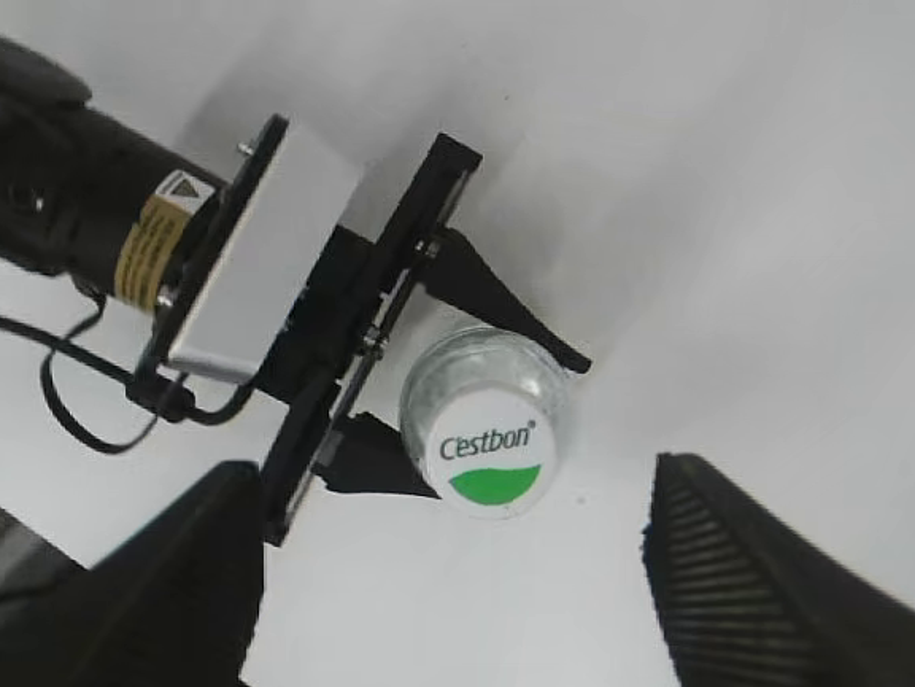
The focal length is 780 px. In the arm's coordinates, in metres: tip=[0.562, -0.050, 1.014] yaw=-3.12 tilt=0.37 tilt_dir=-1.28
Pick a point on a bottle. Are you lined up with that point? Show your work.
Bottle: at (485, 396)
Going straight down, the gripper lands at: (482, 433)
Offset right in the picture ≈ 0.000 m
Offset up in the picture ≈ 0.009 m
Picture right, in the arm's axes = (cos(yaw), sin(yaw)) = (cos(-3.12), sin(-3.12)) = (-1.000, -0.022)
Picture up, in the arm's axes = (-sin(yaw), cos(yaw)) = (0.022, -1.000)
Move = offset right · picture right + offset up · picture up = 0.000 · (-1.000, -0.022) + 0.009 · (0.022, -1.000) = (0.000, -0.009) m
Target = tip + move = (0.562, -0.050) + (0.000, -0.009) = (0.562, -0.059) m
Distance to move = √(0.000² + (-0.009)²) = 0.009 m
Lined up (within 0.02 m)? 0.009 < 0.02, so yes
